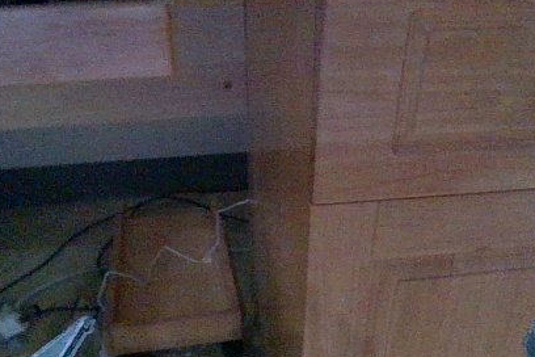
How far is the drawer at column 450, row 41 laterally from where the fingertips are?
=> 12.4cm to the right
How much approach distance remains between the fingertips and the drawer at column 450, row 41?
=> 31.4cm
